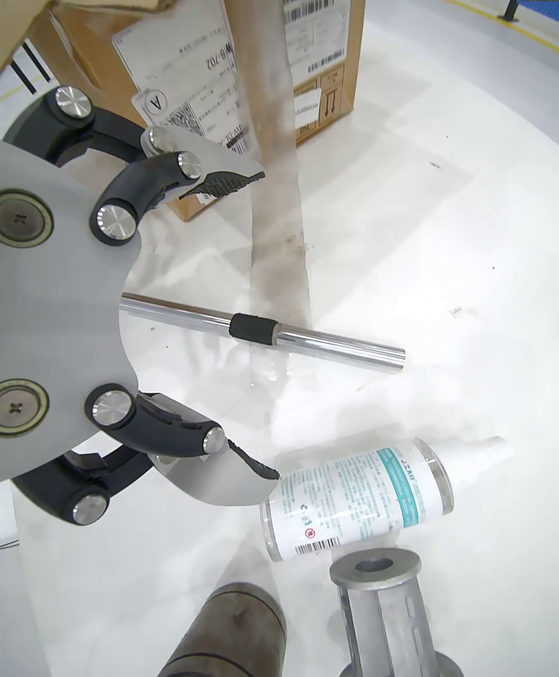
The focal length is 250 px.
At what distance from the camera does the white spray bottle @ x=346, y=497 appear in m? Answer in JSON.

{"value_m": 0.121}

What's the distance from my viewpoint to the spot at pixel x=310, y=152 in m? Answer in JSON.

{"value_m": 0.269}

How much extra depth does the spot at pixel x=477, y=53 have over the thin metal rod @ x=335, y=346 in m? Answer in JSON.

{"value_m": 0.139}

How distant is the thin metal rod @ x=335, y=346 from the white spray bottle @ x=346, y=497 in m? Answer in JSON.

{"value_m": 0.097}

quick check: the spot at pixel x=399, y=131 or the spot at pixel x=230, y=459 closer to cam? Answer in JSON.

{"value": "spot at pixel x=230, y=459"}

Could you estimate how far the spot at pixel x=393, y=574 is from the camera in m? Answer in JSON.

{"value_m": 0.103}

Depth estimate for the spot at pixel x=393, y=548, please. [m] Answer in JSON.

{"value_m": 0.142}

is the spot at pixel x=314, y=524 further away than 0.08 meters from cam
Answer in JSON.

{"value": true}

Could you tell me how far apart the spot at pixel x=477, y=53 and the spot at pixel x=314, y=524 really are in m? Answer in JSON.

{"value_m": 0.587}

